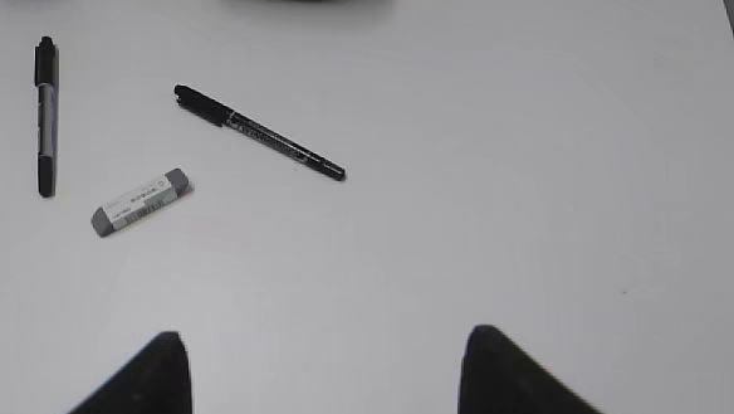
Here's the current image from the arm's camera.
Suppose a fan blew on the eraser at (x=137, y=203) from the side that faces the centre of the picture. Which way would it get pushed, left or right?
Answer: left
If the gripper was sweeping leftward in the camera view to line up with the eraser and stopped now, which describes its error, stopped short or overshot?
Answer: stopped short
